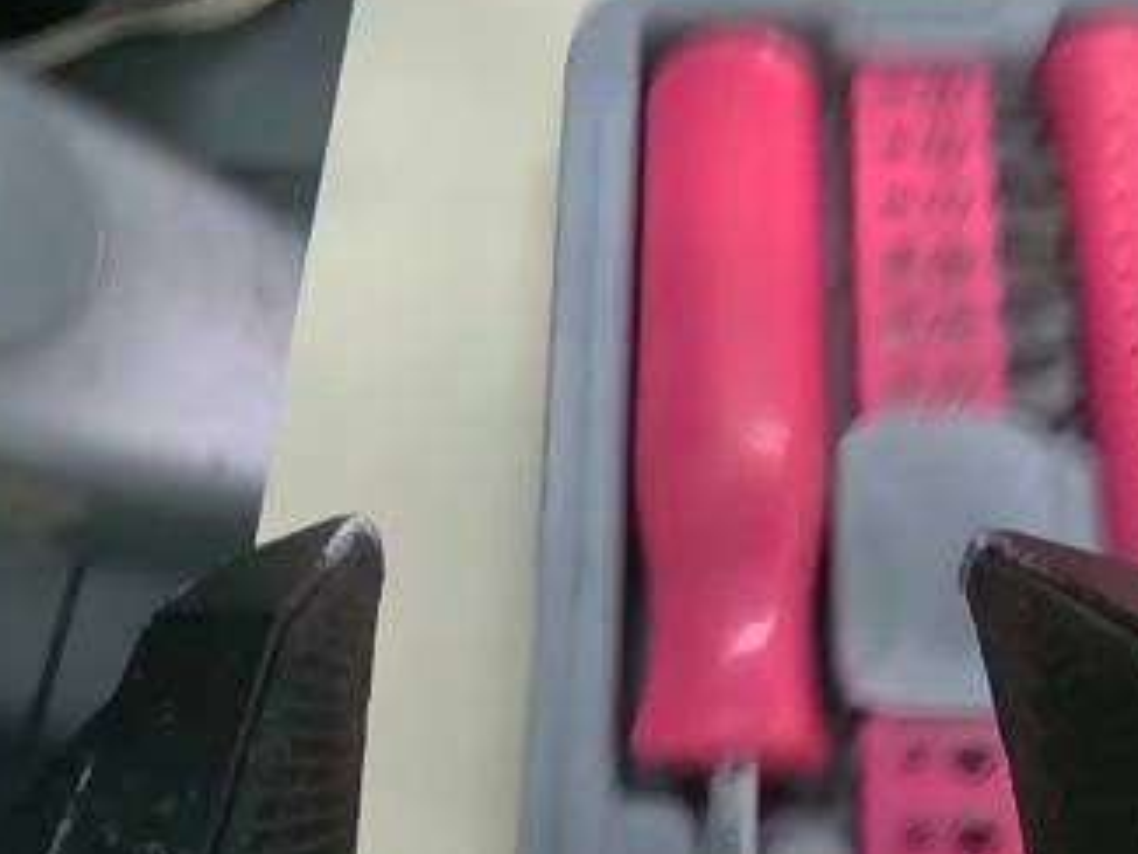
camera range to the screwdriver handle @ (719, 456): 6in.
